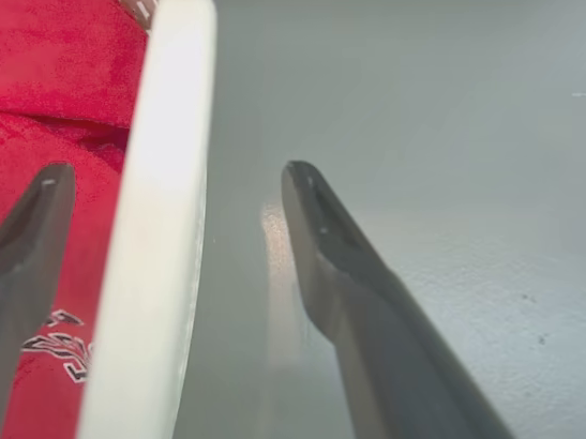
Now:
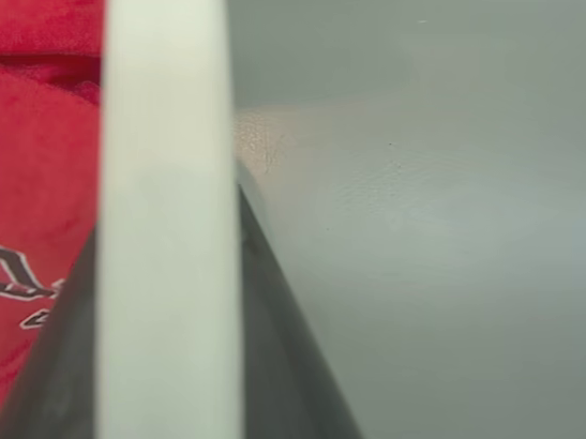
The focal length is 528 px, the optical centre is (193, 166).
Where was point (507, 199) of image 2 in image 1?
[498, 364]
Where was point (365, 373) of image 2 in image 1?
out of view
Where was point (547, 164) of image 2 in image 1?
[562, 308]
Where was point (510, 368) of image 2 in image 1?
out of view
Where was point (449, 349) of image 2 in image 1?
out of view
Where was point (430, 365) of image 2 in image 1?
out of view
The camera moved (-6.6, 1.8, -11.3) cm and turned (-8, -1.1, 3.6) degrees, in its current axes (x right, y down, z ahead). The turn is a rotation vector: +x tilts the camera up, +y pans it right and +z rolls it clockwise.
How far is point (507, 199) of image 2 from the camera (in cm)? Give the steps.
Same point in image 1: (498, 364)
Lens distortion: small
Without the rotation = (498, 364) rotated by (8, 1.1, -3.6) degrees = (509, 266)
Shift in y = 266 − 199 = 67 px
Pixels from centre = 266 − 166 = 100 px
Depth = (focal length × move down − pixels from centre × move ahead) / shift = (528 × 1.8 − 100 × (-11.3)) / 67 = (950.4 − (-1130)) / 67 = 2080.4 / 67 = 31.1 cm
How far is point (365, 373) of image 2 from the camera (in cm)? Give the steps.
Same point in image 1: out of view, so can't triangulate
Estimated depth ≈ 30.5 cm
